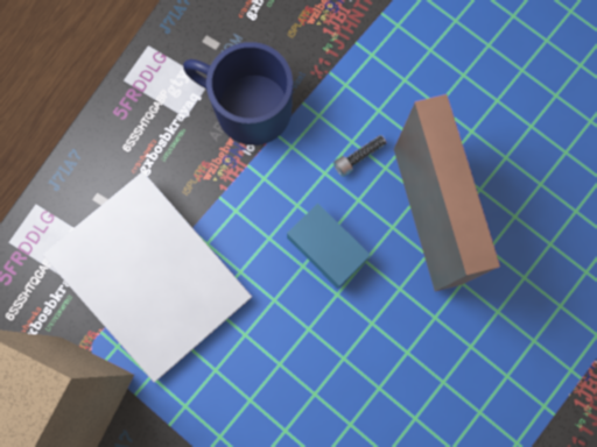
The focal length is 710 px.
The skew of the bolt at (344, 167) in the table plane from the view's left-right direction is 35 deg.
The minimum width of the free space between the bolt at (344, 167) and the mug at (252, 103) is 0.060 m.
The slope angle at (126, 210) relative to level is 10 deg.
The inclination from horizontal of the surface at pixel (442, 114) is 0 deg.
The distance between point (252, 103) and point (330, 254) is 0.177 m.
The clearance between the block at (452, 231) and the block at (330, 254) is 0.055 m.
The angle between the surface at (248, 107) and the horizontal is 0 deg.
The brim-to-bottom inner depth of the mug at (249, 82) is 0.064 m.
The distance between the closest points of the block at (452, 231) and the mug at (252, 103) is 0.108 m.
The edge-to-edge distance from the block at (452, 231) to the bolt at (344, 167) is 0.008 m.
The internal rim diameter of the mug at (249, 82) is 0.070 m.
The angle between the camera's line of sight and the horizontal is 79 deg.
